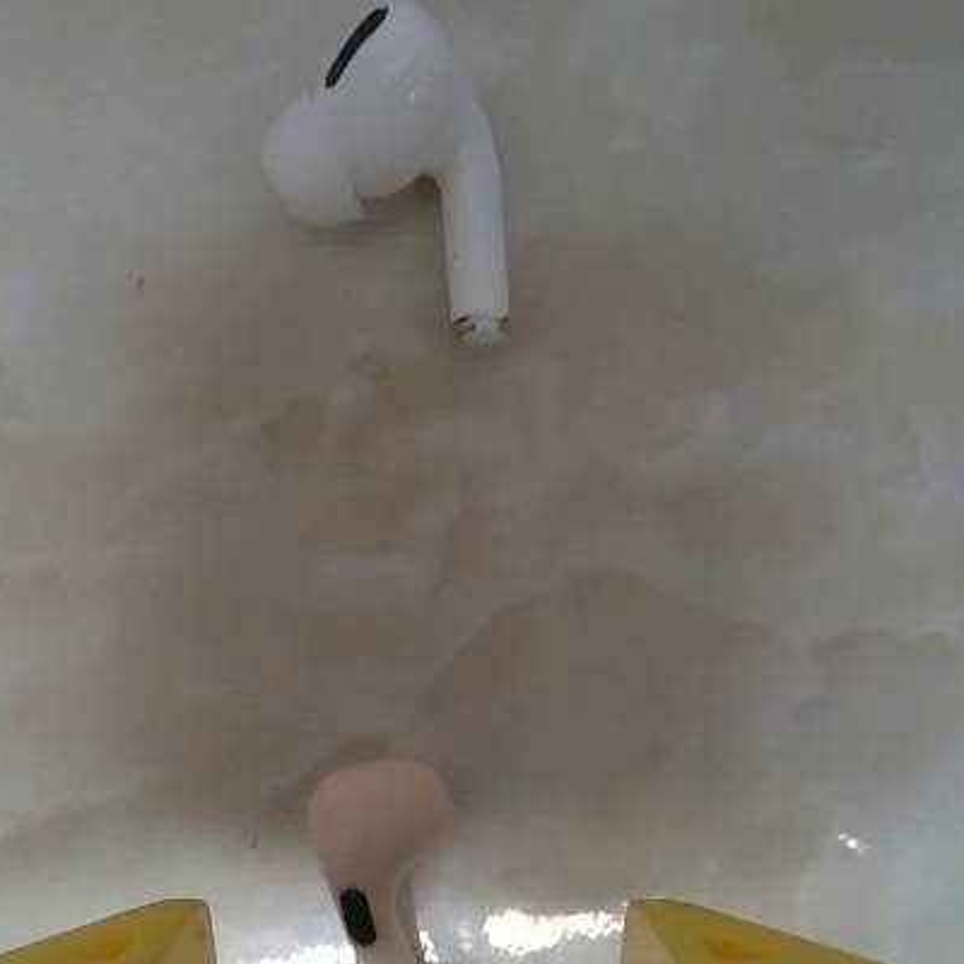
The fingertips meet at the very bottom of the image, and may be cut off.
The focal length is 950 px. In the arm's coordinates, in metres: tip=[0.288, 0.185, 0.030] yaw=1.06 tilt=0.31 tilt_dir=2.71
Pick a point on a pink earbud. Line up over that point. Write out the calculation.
Pink earbud: pixel (379, 813)
Where the gripper would land: (423, 883)
Error right in the picture ≈ -0.004 m
Error up in the picture ≈ 0.008 m
Picture right, in the arm's axes = (cos(yaw), sin(yaw)) = (cos(1.06), sin(1.06)) = (0.489, 0.872)
Picture up, in the arm's axes = (-sin(yaw), cos(yaw)) = (-0.872, 0.489)
Move = error right * picture right + error up * picture up = -0.004 * (0.489, 0.872) + 0.008 * (-0.872, 0.489) = (-0.009, 0.000) m
Goal = tip + move = (0.288, 0.185) + (-0.009, 0.000) = (0.279, 0.185) m
Length of the move = sqrt((-0.009)^2 + 0.000^2) = 0.009 m
Lined up before moving (within 0.02 m)? 0.009 < 0.02, so yes
